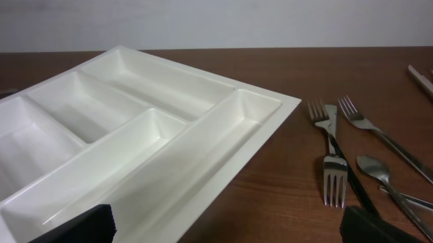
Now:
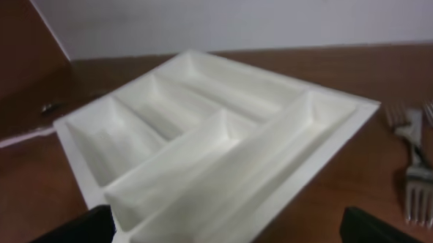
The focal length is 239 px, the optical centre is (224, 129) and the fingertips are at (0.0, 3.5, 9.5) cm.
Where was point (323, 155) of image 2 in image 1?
[249, 149]
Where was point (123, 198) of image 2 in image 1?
[29, 213]
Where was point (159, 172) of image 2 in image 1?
[76, 179]
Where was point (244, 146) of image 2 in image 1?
[172, 145]
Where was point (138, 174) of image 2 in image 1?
[48, 183]
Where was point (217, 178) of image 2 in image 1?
[145, 180]
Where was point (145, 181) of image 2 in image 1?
[58, 191]
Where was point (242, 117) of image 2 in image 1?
[172, 115]
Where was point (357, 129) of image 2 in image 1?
[281, 124]
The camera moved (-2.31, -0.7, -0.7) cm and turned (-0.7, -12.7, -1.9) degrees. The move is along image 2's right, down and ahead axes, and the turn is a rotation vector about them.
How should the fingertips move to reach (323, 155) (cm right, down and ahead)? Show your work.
Same point in image 1: (249, 149)
Lens distortion: small
Without the rotation = (249, 149) rotated by (0.7, 12.7, 1.9) degrees = (304, 149)
Disparity in x = 304 − 323 = -19 px
Pixels from centre = 304 − 224 = 80 px
Depth = (focal length × move right − pixels from centre × move ahead) / disparity = (239 × (-2.31) − 80 × (-0.7)) / (-19) = (-552.09 − (-56)) / (-19) = -496.09 / (-19) = 26.1 cm
Right of the camera = (x − centre x) × depth / focal length = (323 − 224) × 26.1 / 239 = 10.8 cm
Down from the camera = (y − centre y) × depth / focal length = (155 − 129) × 26.1 / 239 = 2.8 cm
From the fingertips = (right, down, depth) − fingertips = (10.8, 2.8, 26.1) − (0.0, 3.5, 9.5) = (10.8, -0.7, 16.6) cm
Between the fingers? no
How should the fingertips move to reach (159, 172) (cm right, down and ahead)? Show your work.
Same point in image 1: (76, 179)
Lens distortion: small
Without the rotation = (76, 179) rotated by (0.7, 12.7, 1.9) degrees = (140, 167)
Disparity in x = 140 − 159 = -19 px
Pixels from centre = 140 − 224 = -84 px
Depth = (focal length × move right − pixels from centre × move ahead) / disparity = (239 × (-2.31) − (-84) × (-0.7)) / (-19) = (-552.09 − 58.8) / (-19) = -610.89 / (-19) = 32.2 cm
Right of the camera = (x − centre x) × depth / focal length = (159 − 224) × 32.2 / 239 = -8.8 cm
Down from the camera = (y − centre y) × depth / focal length = (172 − 129) × 32.2 / 239 = 5.8 cm
From the fingertips = (right, down, depth) − fingertips = (-8.8, 5.8, 32.2) − (0.0, 3.5, 9.5) = (-8.8, 2.3, 22.7) cm
Between the fingers? no
